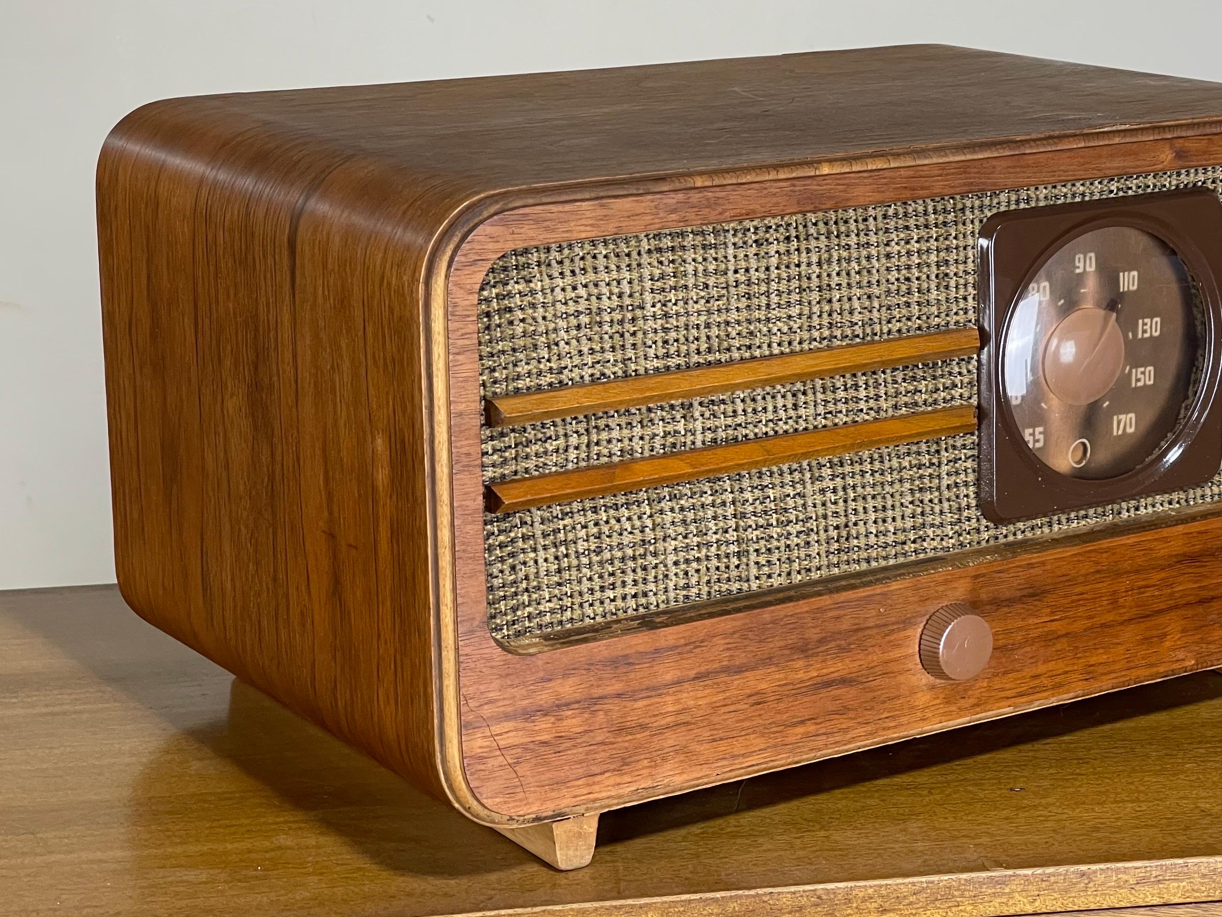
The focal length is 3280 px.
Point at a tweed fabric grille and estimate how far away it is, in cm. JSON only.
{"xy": [850, 271], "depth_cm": 111.4}
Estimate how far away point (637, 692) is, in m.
1.08
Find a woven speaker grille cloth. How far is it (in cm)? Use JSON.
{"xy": [830, 310], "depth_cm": 111.6}
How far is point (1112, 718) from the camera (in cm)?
124.1
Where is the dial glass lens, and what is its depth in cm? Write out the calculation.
Pixel: (1102, 352)
Endpoints: (1073, 476), (1131, 229)
Size in pixels = √((1131 − 1073)² + (476 − 229)²) = 254 px
Physical size ≈ 9.1 cm
Distance from the camera = focal length × physical size ÷ size in pixels = 3280 × 9.1 ÷ 254 = 117.5 cm
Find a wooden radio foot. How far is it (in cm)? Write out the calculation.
Pixel: (558, 841)
Endpoints: (496, 829), (596, 841)
Size in pixels = √((596 − 496)² + (841 − 829)²) = 101 px
Physical size ≈ 3.4 cm
Distance from the camera = focal length × physical size ÷ size in pixels = 3280 × 3.4 ÷ 101 = 110.4 cm
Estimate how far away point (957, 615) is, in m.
1.14
